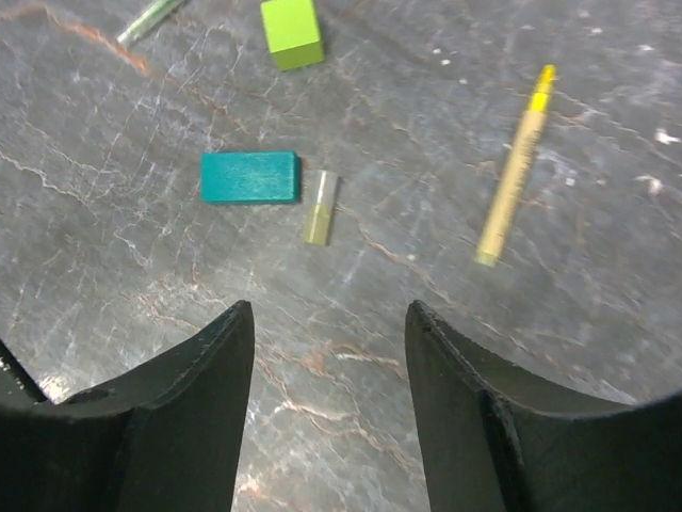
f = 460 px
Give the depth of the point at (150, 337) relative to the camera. 25.5 cm
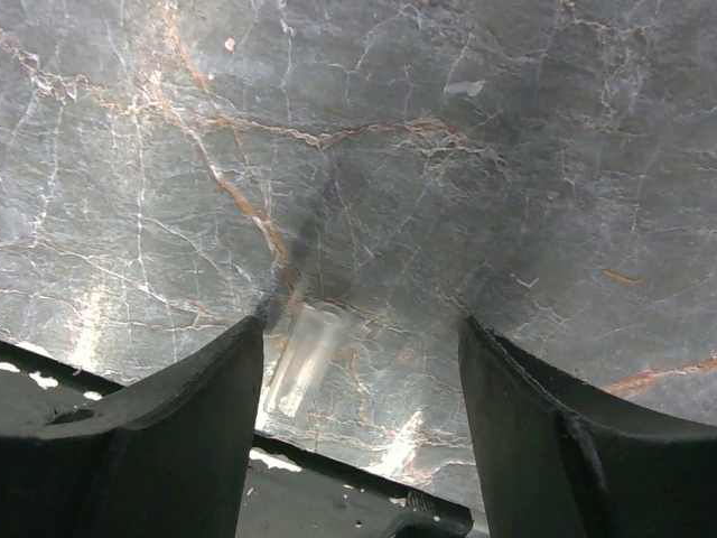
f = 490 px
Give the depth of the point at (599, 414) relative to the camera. 7.4 cm
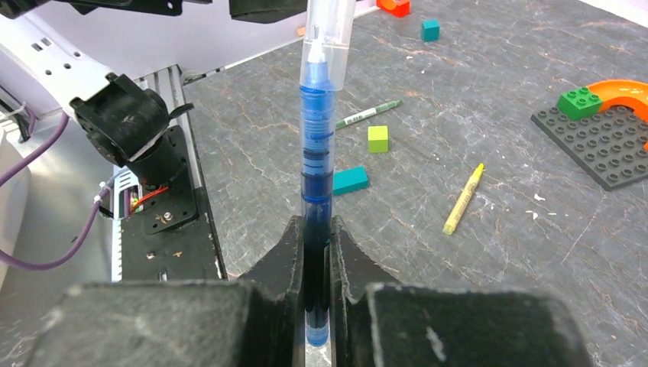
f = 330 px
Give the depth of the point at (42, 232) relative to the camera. 45.2 cm
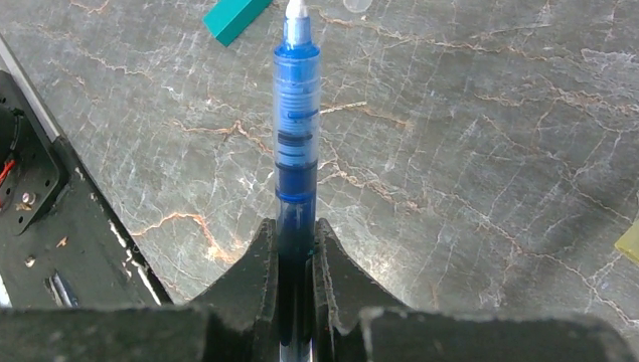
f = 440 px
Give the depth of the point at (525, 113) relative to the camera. 20.7 cm
